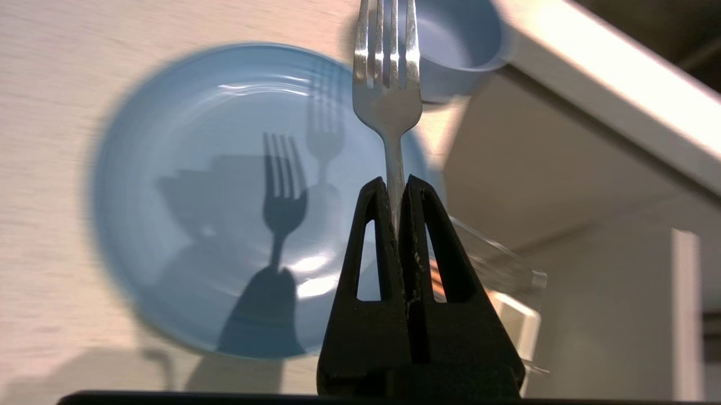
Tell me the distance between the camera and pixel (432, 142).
About 30.4 cm from the camera.
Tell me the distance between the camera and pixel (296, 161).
About 24.2 cm from the camera.
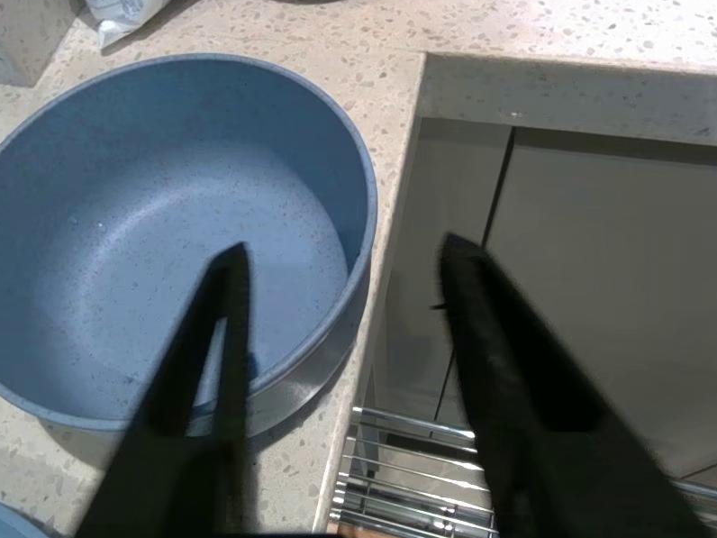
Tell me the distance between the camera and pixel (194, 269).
About 20.0 cm from the camera.
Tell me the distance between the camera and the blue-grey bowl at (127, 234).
About 20.5 cm from the camera.
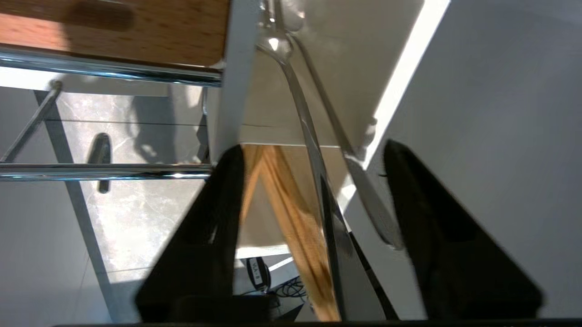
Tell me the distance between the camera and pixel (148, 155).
About 83.6 cm from the camera.
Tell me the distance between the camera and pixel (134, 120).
About 75.9 cm from the camera.
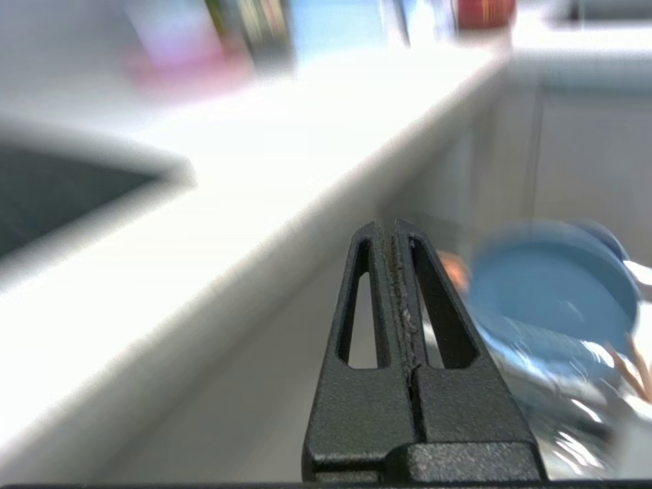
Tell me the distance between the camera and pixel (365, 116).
About 37.9 cm from the camera.
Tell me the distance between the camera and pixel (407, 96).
About 40.5 cm from the camera.
